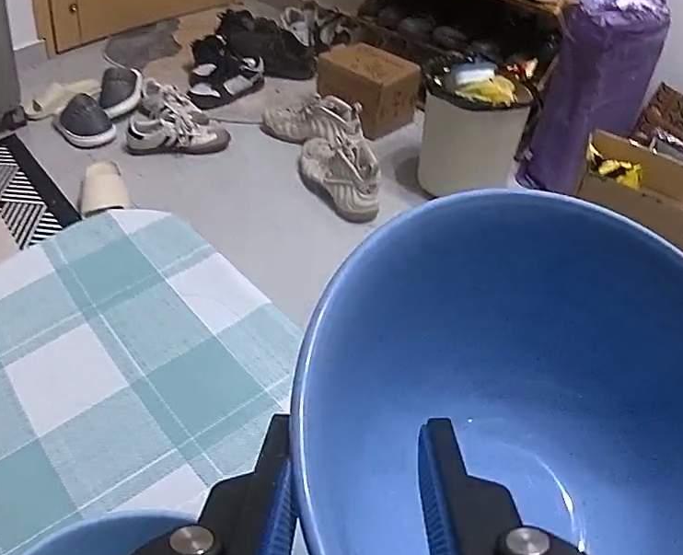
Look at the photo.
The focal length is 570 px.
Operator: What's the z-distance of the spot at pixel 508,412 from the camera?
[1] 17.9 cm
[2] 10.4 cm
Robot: [1] 17.9 cm
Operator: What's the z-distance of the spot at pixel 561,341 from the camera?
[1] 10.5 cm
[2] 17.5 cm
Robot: [2] 17.5 cm
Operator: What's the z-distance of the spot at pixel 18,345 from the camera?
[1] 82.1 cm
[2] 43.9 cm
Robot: [2] 43.9 cm
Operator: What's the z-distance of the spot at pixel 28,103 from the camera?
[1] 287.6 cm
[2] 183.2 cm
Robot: [2] 183.2 cm
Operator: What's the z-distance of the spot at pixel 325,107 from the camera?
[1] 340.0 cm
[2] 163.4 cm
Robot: [2] 163.4 cm
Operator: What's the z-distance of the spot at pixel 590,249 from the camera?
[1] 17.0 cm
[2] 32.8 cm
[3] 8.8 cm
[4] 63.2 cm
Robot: [1] 17.0 cm
